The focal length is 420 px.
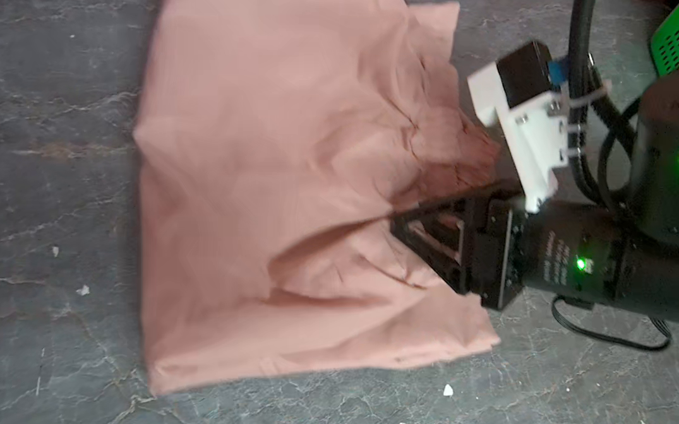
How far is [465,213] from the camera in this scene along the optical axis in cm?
26.5

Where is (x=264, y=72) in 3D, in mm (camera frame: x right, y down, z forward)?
(-56, -99, 355)

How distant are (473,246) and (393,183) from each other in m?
0.110

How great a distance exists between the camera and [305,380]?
297mm

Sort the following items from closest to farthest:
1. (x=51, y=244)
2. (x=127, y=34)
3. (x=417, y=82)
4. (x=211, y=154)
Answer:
(x=51, y=244), (x=211, y=154), (x=127, y=34), (x=417, y=82)

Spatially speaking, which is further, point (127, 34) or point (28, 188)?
point (127, 34)

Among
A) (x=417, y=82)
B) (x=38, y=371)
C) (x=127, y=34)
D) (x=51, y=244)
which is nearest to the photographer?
(x=38, y=371)

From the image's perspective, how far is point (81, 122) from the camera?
12.58 inches

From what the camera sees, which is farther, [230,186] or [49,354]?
[230,186]

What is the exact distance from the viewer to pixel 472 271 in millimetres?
262

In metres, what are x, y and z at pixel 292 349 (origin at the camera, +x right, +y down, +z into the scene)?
(-0.031, 0.088, 0.285)

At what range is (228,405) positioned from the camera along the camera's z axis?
278 mm

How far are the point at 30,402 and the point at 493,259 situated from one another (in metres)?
0.282

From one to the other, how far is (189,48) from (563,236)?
0.290 meters

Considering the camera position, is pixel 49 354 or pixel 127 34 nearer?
pixel 49 354

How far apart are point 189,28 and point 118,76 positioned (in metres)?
0.061

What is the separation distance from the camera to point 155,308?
0.922 feet

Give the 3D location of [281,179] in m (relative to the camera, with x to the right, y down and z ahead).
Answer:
(-0.041, -0.021, 0.328)

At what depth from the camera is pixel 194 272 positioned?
0.293m

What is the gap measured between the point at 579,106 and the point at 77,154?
0.314 metres

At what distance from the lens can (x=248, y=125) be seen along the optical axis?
33.8 centimetres

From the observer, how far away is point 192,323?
0.278 m

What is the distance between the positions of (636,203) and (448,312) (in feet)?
0.537
